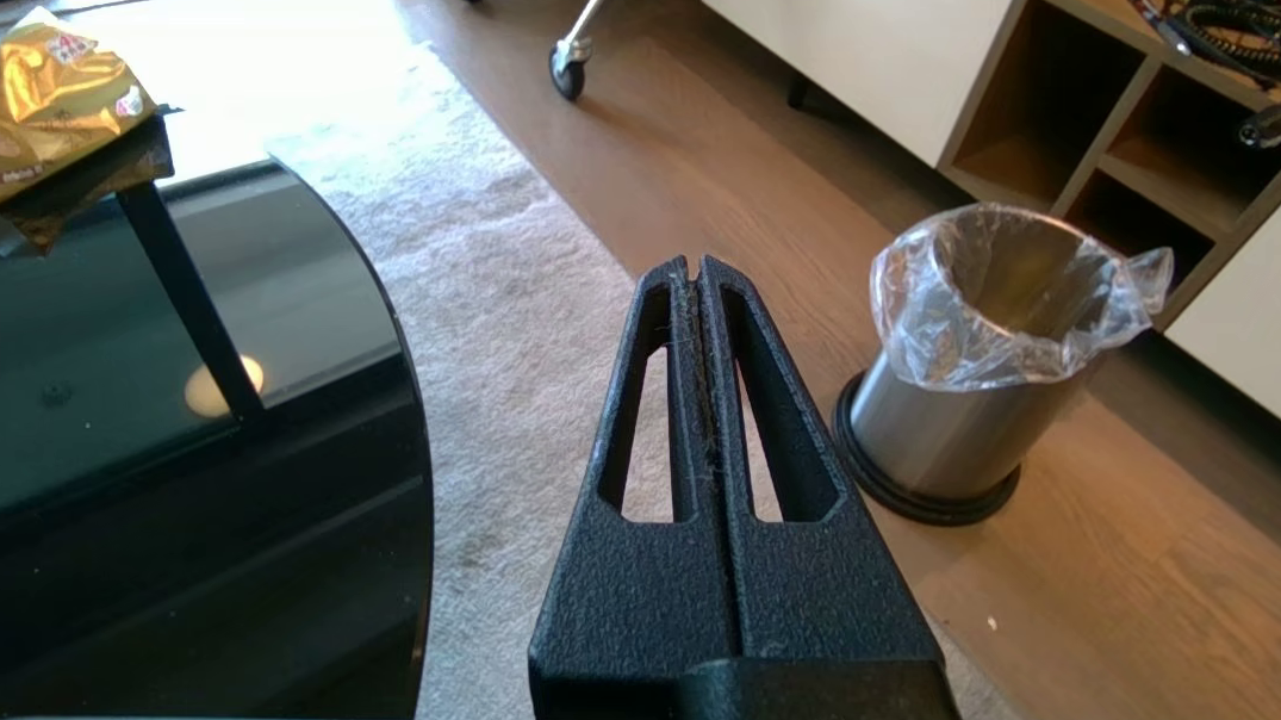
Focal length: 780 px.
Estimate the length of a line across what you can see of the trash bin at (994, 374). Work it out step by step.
Physical size ≈ 36.5 cm
Opposite edges: (954, 525), (1037, 213)
Size in pixels = √((1037 - 954)² + (525 - 213)²) = 323 px
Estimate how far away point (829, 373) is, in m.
1.061
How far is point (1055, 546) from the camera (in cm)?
91.0
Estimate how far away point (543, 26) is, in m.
1.642
